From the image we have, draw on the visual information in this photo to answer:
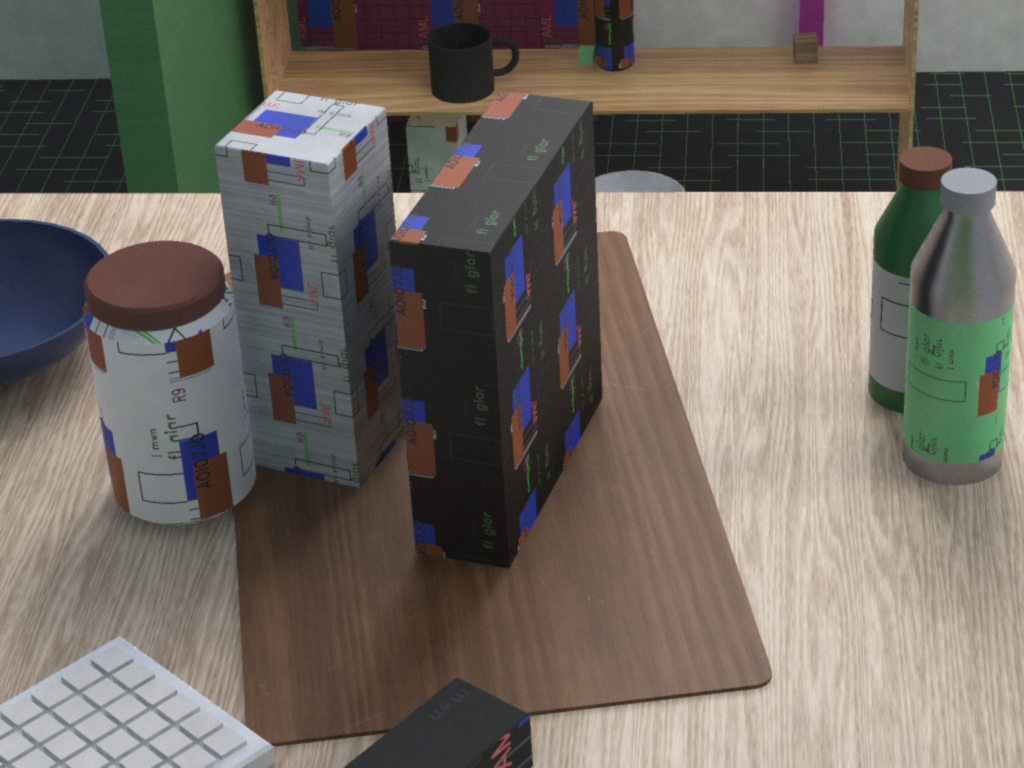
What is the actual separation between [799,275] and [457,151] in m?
0.353

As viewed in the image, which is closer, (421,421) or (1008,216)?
(421,421)

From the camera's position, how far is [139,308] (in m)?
1.342

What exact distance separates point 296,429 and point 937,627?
0.387m

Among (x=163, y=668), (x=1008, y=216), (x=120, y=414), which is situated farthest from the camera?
(x=1008, y=216)

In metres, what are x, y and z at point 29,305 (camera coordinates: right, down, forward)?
(-0.318, -0.052, 1.631)

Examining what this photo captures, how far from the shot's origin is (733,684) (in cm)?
128.2

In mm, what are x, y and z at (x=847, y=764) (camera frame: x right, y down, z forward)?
(167, 189, 1231)

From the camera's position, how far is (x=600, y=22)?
131.32 inches

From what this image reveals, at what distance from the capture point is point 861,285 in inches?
63.51

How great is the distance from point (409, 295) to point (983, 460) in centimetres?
35.9

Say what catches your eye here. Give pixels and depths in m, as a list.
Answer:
- jar [169,382]: 1.363 m

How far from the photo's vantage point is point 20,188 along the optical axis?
368.3 centimetres

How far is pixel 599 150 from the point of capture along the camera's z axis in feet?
12.126

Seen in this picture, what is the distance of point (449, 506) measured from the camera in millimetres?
1362

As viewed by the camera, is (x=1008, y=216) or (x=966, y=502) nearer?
(x=966, y=502)

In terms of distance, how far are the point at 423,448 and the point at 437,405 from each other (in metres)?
0.032

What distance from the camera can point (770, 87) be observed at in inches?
130.26
